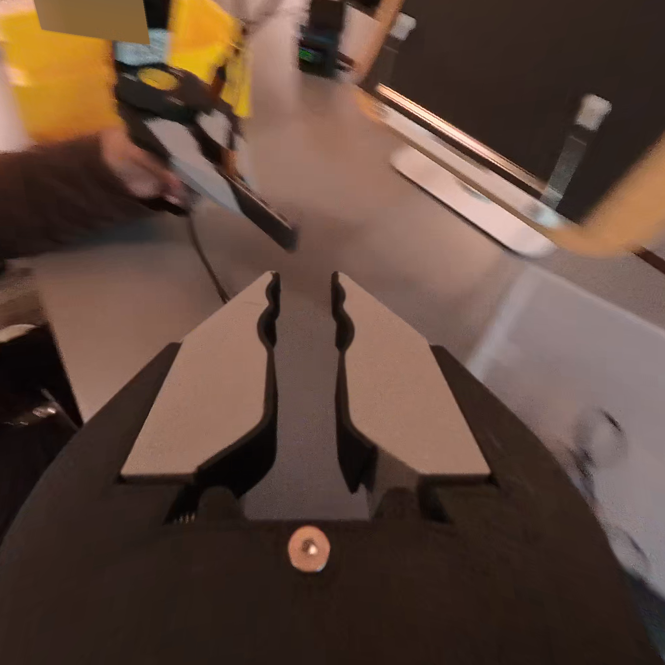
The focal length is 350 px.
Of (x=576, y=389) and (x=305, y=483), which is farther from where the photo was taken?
(x=576, y=389)

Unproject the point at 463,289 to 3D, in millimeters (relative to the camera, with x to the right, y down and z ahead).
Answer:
(138, -48, 384)

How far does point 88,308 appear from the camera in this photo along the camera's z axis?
33.1 centimetres

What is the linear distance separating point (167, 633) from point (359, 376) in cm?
5.6

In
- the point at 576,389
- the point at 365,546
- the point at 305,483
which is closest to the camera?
the point at 365,546

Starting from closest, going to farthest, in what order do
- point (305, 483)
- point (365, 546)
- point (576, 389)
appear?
point (365, 546), point (305, 483), point (576, 389)

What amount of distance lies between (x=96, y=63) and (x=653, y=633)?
2.776 feet

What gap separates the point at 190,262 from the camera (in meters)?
0.369

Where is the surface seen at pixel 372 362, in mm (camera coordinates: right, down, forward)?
(9, 7, 90)

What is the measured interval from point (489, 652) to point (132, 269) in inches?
15.95

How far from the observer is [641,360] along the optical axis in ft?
0.981

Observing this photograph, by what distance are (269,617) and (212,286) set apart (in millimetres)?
344

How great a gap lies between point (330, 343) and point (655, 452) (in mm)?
281

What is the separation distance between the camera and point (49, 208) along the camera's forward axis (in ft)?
1.079

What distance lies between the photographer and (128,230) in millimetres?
384

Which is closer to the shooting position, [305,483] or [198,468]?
[198,468]

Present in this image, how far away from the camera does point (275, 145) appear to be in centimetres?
47.8

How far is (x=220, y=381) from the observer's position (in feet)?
0.269

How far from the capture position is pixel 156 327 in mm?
329

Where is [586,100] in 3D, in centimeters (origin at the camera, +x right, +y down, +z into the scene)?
(20.7, -19.3, 29.1)

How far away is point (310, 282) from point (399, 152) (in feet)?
0.873

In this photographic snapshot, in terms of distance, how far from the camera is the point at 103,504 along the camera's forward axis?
0.058 metres
